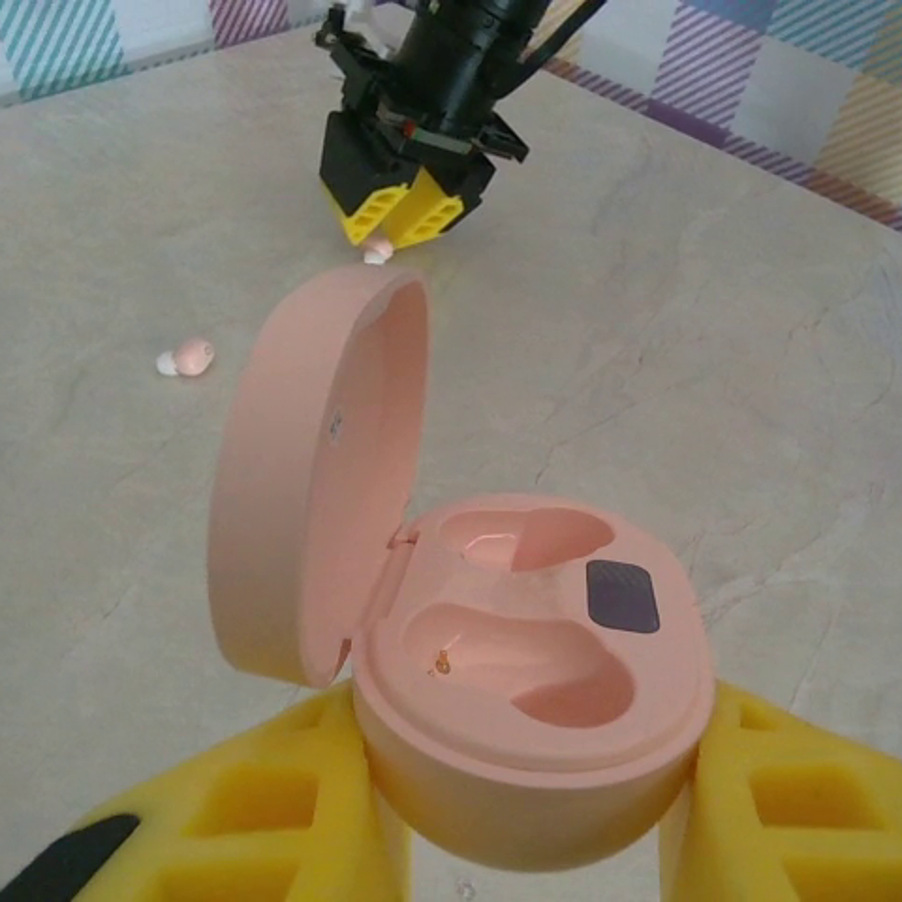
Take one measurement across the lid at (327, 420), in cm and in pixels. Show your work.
Physical size ~ 4.2 cm
Edge pixels: (269, 674), (363, 268)
Apparent size = sqrt((363 - 269)**2 + (674 - 268)**2) = 417 px
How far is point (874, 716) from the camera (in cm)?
30.9
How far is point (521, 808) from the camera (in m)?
0.065
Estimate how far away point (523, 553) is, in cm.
10.9
